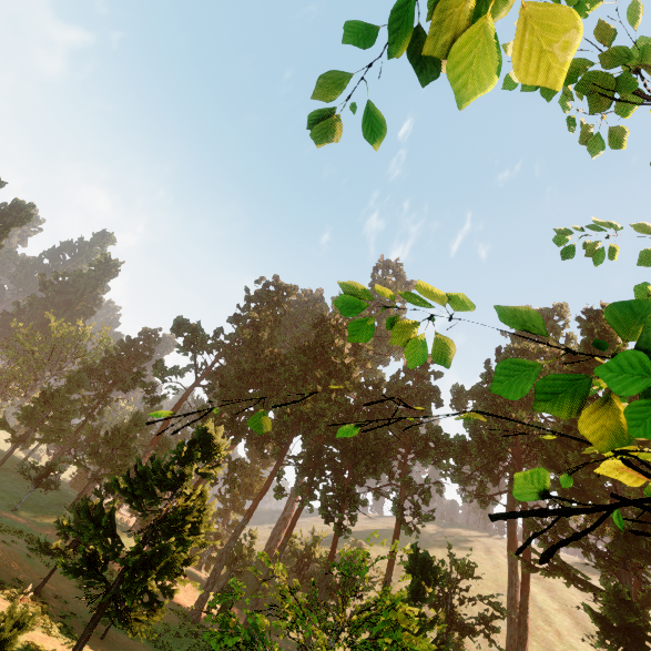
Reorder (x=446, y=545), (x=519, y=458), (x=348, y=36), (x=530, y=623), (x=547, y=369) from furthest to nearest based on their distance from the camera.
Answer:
(x=446, y=545)
(x=530, y=623)
(x=547, y=369)
(x=519, y=458)
(x=348, y=36)

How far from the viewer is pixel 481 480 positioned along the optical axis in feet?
106

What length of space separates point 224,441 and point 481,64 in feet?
47.8

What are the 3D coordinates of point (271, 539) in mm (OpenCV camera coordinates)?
(-6577, 25963, 43614)

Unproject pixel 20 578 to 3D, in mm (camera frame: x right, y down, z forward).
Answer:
(-17139, 14212, 20280)

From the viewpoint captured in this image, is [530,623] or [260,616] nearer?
[260,616]

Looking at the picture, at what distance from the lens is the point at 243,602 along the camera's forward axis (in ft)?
120

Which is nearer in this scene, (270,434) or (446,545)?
(270,434)

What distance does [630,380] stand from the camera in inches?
53.5

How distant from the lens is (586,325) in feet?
110

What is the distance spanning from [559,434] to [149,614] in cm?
1507

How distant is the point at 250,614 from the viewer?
8.49 m

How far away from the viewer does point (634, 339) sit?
1480 millimetres

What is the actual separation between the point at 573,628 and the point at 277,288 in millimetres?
58084

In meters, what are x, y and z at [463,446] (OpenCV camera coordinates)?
(12.27, 10.77, 31.83)

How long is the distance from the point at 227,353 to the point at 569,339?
147 feet

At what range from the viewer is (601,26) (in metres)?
3.07

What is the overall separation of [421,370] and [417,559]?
26702 mm

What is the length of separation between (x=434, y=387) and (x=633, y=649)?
23986 mm

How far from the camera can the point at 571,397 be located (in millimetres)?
1732

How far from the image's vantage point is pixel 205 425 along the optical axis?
14383 millimetres

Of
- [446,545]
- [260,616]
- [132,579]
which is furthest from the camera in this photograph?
[446,545]
